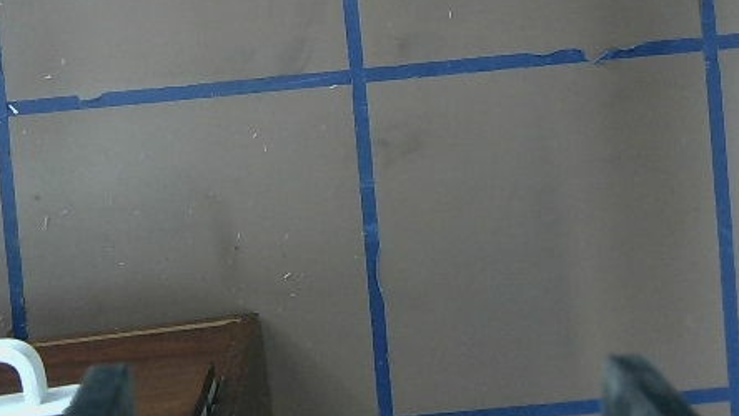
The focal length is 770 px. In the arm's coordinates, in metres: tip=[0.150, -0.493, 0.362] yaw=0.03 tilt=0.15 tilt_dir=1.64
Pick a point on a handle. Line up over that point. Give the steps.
Handle: at (37, 401)
Going straight down, the gripper lands at: (331, 211)
Offset right in the picture ~ -0.156 m
Offset up in the picture ~ -0.082 m
Picture right, in the arm's axes = (cos(yaw), sin(yaw)) = (cos(0.03), sin(0.03)) = (1.000, 0.030)
Picture up, in the arm's axes = (-sin(yaw), cos(yaw)) = (-0.030, 1.000)
Move = offset right * picture right + offset up * picture up = -0.156 * (1.000, 0.030) + (-0.082) * (-0.030, 1.000) = (-0.154, -0.087) m
Goal = tip + move = (0.150, -0.493) + (-0.154, -0.087) = (-0.004, -0.580) m
Distance to move = sqrt((-0.154)**2 + (-0.087)**2) = 0.177 m
Lined up already (within 0.02 m)? 0.177 >= 0.02, so no
